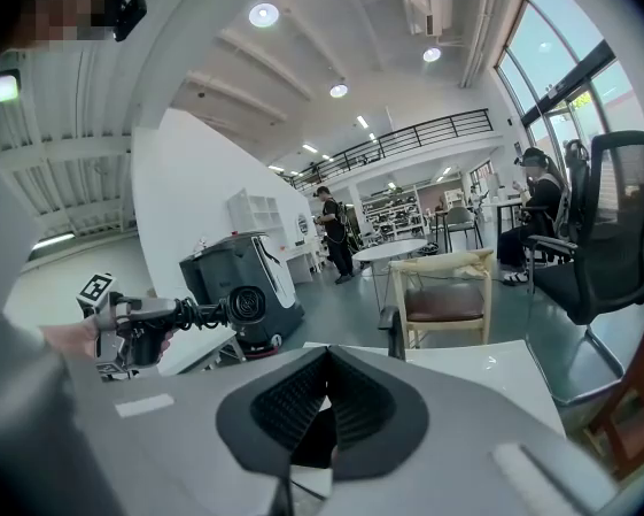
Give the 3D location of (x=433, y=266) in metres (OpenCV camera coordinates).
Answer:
(0.373, 0.026, 0.522)

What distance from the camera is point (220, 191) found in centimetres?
263.1

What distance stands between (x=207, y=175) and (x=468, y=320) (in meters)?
3.478

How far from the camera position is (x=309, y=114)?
537.7 centimetres

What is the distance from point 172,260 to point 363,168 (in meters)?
5.553

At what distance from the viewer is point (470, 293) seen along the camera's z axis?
66.9 centimetres

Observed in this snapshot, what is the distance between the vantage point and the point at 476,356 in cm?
31.3

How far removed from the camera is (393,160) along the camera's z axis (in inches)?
184.92

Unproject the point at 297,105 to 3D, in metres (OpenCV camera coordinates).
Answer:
(-0.881, -5.366, 4.986)

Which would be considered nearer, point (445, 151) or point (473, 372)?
point (473, 372)

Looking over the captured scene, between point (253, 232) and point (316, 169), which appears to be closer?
point (253, 232)

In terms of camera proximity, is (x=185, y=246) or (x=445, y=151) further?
(x=445, y=151)

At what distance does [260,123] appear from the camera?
529.9 cm

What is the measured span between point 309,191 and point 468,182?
221.44 inches

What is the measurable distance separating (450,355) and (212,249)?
1.568m

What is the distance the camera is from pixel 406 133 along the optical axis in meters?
4.428

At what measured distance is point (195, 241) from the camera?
6.980 feet

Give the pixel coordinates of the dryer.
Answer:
(241, 308)
